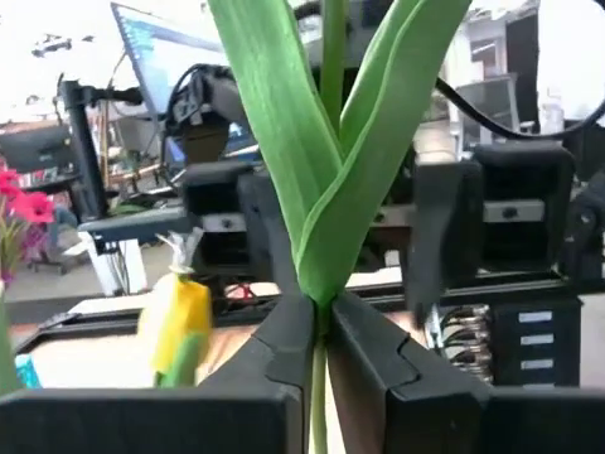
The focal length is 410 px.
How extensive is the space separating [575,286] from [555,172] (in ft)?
1.780

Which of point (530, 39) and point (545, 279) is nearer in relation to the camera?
point (545, 279)

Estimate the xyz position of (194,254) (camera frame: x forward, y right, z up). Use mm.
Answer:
(220, -59, -15)

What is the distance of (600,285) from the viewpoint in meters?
0.618

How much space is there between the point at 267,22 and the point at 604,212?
660mm

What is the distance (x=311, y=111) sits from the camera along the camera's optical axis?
0.300ft

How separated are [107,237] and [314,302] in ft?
3.802

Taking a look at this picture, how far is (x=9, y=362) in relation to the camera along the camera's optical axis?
0.204 metres

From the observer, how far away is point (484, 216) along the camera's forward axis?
187mm

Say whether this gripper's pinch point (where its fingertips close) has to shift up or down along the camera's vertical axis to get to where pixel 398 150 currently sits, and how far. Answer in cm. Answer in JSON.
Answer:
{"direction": "up", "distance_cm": 3.7}

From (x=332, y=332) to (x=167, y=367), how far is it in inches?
4.86

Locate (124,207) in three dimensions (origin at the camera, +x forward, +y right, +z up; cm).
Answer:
(118.9, -53.2, 5.8)

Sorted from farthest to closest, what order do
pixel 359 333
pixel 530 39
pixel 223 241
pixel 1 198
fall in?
pixel 530 39 → pixel 1 198 → pixel 223 241 → pixel 359 333

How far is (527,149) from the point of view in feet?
0.608

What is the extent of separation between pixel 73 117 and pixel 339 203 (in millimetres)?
1237

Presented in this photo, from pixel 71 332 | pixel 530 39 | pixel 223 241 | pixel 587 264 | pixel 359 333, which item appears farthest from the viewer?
pixel 530 39

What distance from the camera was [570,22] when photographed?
350.4 centimetres

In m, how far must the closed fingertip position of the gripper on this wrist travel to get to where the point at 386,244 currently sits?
0.113

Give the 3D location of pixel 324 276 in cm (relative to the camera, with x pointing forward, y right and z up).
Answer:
(9.8, 0.5, -1.2)

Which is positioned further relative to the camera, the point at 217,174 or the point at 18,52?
the point at 18,52

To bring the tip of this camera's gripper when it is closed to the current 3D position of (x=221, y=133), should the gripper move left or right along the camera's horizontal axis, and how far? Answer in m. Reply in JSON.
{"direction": "left", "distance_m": 0.119}

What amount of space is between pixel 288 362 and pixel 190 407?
32 mm

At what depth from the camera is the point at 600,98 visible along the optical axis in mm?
3365

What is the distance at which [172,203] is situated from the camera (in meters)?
1.178

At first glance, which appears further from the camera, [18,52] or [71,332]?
[18,52]

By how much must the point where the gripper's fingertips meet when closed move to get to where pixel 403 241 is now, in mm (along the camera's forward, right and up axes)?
(102, 47, 13)

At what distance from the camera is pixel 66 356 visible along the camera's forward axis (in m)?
0.708
